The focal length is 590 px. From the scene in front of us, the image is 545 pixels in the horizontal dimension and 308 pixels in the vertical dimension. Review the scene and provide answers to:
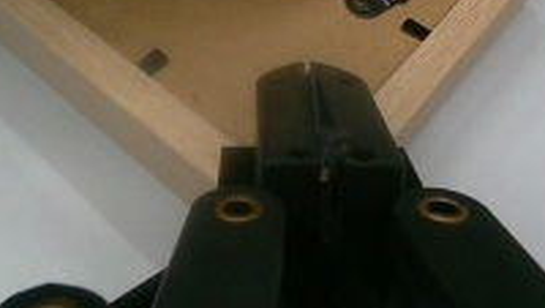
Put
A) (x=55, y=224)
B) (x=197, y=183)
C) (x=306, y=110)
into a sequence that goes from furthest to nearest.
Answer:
(x=55, y=224), (x=197, y=183), (x=306, y=110)

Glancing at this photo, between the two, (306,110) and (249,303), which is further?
(306,110)

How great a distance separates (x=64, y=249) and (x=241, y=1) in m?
0.069

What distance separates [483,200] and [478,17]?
44 millimetres

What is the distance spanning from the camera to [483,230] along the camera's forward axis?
0.070 meters

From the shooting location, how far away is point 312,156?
0.077m

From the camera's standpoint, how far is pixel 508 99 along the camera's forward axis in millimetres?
161

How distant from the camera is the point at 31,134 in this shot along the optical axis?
14.6cm

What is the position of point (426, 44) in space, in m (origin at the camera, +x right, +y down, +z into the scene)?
(0.033, -0.024, 0.128)

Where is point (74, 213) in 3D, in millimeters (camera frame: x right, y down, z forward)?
(-46, 14, 137)

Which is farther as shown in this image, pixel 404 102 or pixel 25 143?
pixel 25 143

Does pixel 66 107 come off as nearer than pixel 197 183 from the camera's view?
No

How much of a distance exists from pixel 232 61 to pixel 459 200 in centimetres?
6.6

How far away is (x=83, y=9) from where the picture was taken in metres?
0.132

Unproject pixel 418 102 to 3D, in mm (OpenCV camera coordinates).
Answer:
(27, -10, 113)

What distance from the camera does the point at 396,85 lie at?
0.386 feet

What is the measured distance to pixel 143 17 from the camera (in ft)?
0.433

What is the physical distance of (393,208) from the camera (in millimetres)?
74

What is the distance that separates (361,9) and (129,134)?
6.1 centimetres

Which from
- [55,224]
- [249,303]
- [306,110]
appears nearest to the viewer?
[249,303]

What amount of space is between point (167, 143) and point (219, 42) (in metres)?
0.030

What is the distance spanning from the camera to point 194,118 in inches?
4.53
